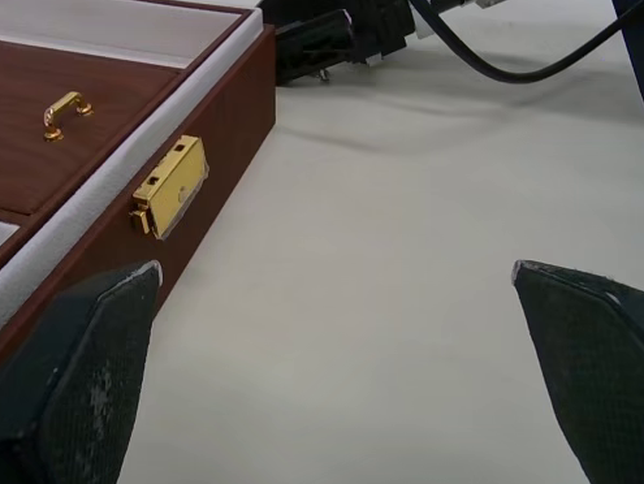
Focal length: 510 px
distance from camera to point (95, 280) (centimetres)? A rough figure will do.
About 8 centimetres.
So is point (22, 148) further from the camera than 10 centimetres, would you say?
Yes.
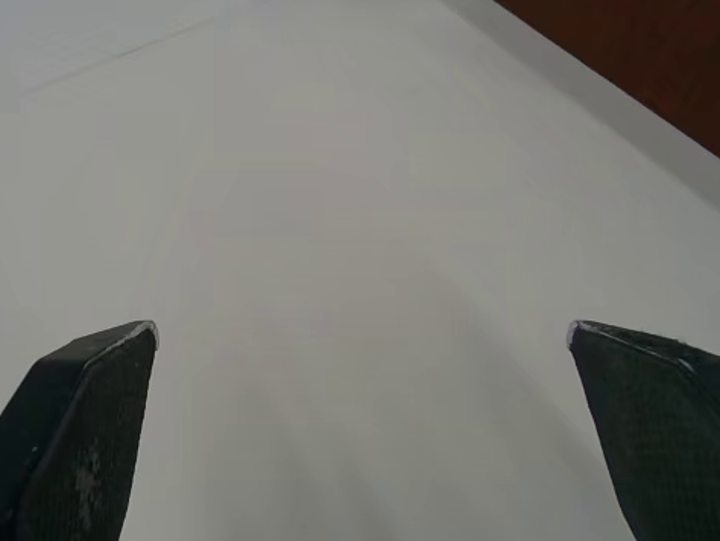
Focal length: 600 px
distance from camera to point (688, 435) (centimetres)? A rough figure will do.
About 7 centimetres.
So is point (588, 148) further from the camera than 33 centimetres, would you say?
No.
